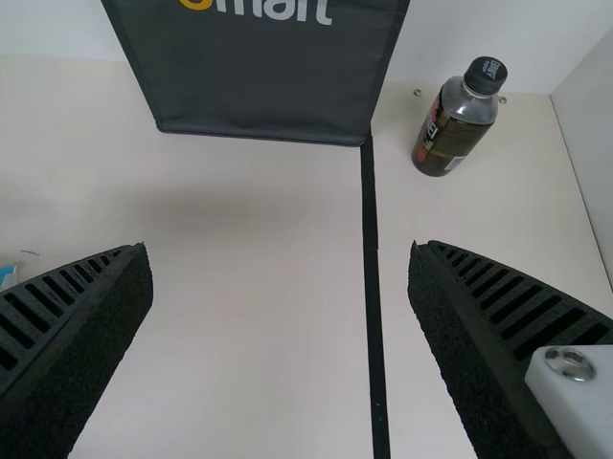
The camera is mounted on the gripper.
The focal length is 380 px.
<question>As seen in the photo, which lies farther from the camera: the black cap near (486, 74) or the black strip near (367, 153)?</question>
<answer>The black strip.</answer>
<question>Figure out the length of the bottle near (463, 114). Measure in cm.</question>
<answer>16.3 centimetres.</answer>
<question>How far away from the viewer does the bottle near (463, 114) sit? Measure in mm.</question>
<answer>426 millimetres.</answer>
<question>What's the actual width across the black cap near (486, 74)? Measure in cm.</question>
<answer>4.0 centimetres.</answer>
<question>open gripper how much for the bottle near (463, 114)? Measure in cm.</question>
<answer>6.9 centimetres.</answer>
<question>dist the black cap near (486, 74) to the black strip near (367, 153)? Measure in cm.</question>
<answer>18.6 centimetres.</answer>
